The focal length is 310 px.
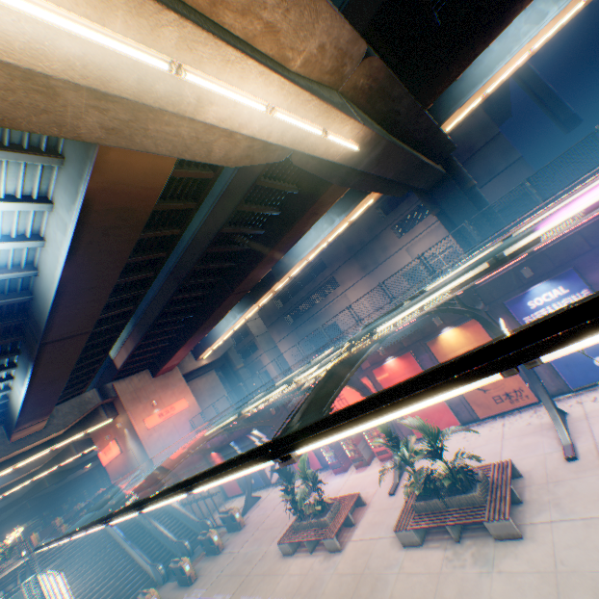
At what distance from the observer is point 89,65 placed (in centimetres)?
449

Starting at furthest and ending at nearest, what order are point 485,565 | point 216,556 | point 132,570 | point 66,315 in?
point 132,570
point 216,556
point 66,315
point 485,565

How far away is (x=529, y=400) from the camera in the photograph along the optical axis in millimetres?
13566

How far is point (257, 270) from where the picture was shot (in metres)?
20.9

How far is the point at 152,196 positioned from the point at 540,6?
19281 mm

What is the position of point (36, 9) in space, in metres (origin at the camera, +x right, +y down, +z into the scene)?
(-3.11, -3.43, 3.64)

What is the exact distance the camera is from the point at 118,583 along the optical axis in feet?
67.5

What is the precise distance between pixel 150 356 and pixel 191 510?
45.8 ft

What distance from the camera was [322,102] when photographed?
8001mm

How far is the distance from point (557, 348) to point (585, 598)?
879 cm

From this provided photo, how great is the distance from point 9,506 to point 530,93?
98821mm

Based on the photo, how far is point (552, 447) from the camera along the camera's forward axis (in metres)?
10.7

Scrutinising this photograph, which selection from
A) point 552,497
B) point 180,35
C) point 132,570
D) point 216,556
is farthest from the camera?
point 132,570

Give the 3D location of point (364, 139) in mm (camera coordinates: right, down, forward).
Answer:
(2268, -5613, 10841)

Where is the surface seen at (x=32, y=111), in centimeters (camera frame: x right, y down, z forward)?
(-446, -314, 513)

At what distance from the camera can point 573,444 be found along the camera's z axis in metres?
10.3

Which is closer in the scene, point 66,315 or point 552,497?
point 552,497

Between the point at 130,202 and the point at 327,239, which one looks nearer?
the point at 130,202

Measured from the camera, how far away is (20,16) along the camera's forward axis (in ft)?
12.1

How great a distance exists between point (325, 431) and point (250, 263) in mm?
18530

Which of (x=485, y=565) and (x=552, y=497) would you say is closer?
(x=485, y=565)

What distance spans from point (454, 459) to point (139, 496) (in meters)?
9.46

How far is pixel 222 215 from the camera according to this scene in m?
16.2
